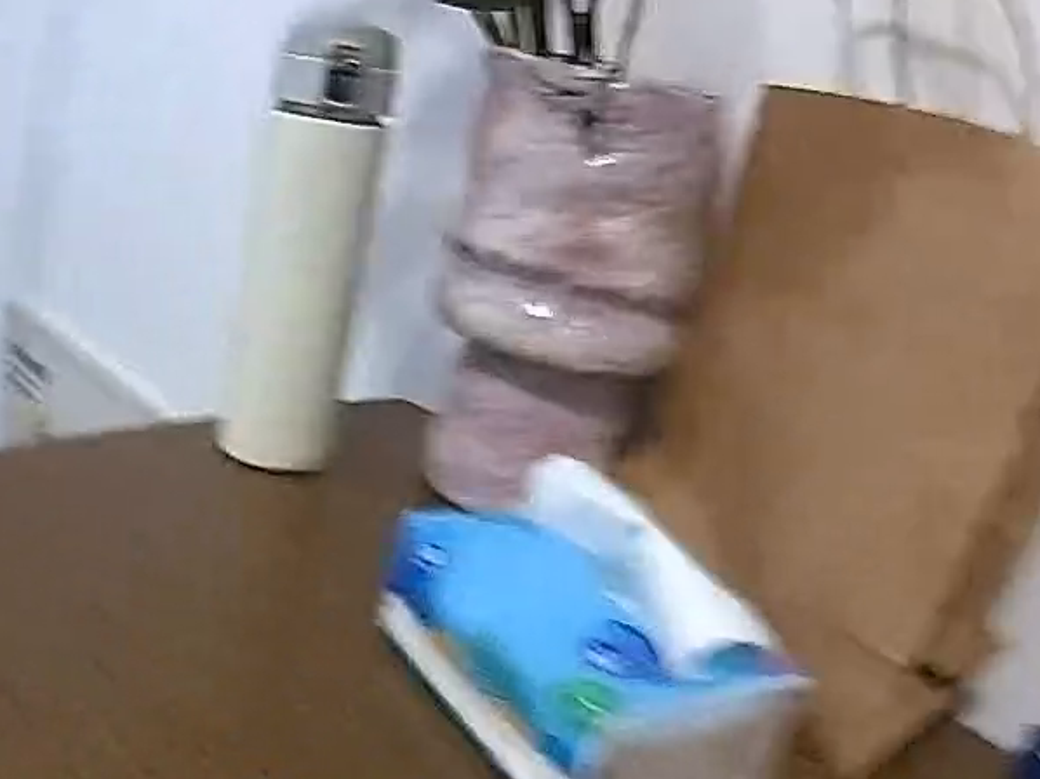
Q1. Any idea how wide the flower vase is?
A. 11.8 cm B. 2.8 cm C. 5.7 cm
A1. A.

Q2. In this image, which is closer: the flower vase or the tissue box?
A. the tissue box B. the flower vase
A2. A.

